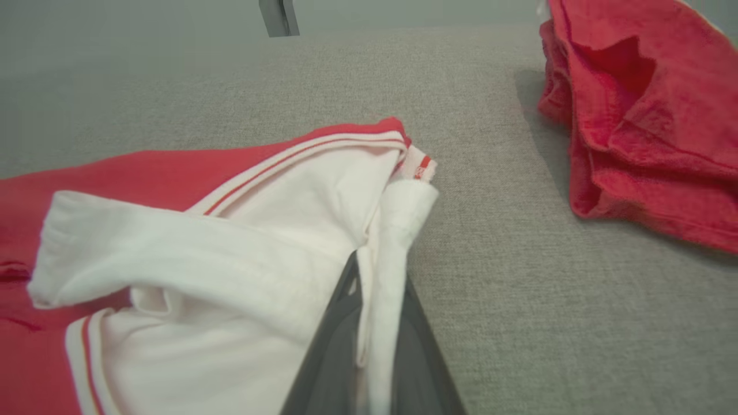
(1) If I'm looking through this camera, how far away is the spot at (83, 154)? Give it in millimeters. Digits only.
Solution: 177
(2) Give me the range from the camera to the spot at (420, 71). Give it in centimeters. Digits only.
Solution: 22
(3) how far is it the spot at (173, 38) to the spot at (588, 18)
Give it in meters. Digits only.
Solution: 0.75
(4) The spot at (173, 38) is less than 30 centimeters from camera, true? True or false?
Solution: false
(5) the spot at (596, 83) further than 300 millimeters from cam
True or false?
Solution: false
